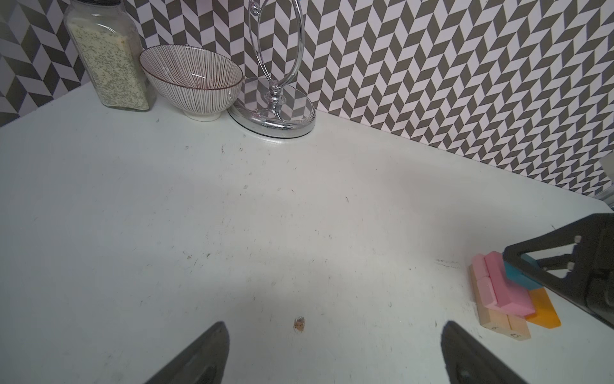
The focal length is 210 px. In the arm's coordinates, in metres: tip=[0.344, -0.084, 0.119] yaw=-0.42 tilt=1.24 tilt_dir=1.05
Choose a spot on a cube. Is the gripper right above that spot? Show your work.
Cube: at (518, 277)
Spot straight below the gripper: (292, 373)
Gap right in the image ≈ 0.225 m
Gap up in the image ≈ 0.078 m
Image right, in the arm's axes = (cos(yaw), sin(yaw)) = (cos(-0.42), sin(-0.42)) = (0.913, -0.408)
Image up, in the arm's axes = (-sin(yaw), cos(yaw)) = (0.408, 0.913)
Move = gap right · image right + gap up · image up = 0.225 · (0.913, -0.408) + 0.078 · (0.408, 0.913) = (0.237, -0.021) m
Goal = tip + move = (0.344, -0.084) + (0.237, -0.021) = (0.581, -0.105) m
Distance to move = √(0.237² + (-0.021)²) = 0.238 m
Lined up (within 0.02 m)? 0.238 ≥ 0.02, so no
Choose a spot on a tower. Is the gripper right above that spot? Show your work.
Tower: at (498, 299)
Spot straight below the gripper: (292, 373)
Gap right in the image ≈ 0.209 m
Gap up in the image ≈ 0.063 m
Image right, in the arm's axes = (cos(yaw), sin(yaw)) = (cos(-0.42), sin(-0.42)) = (0.913, -0.408)
Image up, in the arm's axes = (-sin(yaw), cos(yaw)) = (0.408, 0.913)
Move = gap right · image right + gap up · image up = 0.209 · (0.913, -0.408) + 0.063 · (0.408, 0.913) = (0.217, -0.028) m
Goal = tip + move = (0.344, -0.084) + (0.217, -0.028) = (0.561, -0.112) m
Distance to move = √(0.217² + (-0.028)²) = 0.219 m
Lined up (within 0.02 m)? 0.219 ≥ 0.02, so no
